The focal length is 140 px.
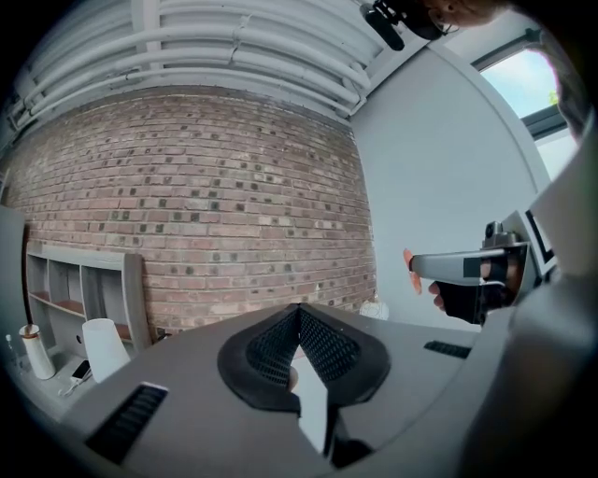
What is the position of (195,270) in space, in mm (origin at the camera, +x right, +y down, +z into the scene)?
(-430, 142, 515)

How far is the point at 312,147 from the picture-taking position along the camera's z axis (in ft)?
2.907

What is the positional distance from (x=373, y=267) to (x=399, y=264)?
0.191 metres

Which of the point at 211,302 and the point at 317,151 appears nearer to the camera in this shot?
the point at 211,302

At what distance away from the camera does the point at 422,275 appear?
11.9cm

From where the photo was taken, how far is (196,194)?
55.2cm

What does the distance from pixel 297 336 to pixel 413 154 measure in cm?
119.6

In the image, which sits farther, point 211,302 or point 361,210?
point 361,210

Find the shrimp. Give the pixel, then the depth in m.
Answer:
(414, 276), 0.129 m

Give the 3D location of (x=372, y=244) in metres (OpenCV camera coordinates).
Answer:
(0.567, 0.056, 0.994)

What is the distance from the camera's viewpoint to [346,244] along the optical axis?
34.53 inches

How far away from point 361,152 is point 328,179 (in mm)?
563

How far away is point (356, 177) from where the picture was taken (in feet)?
3.389

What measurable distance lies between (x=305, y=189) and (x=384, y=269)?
0.796 m

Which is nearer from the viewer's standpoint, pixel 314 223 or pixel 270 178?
pixel 270 178

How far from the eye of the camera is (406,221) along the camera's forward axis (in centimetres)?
80.1

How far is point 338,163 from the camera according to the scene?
970 mm

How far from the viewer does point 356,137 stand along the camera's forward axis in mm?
1126
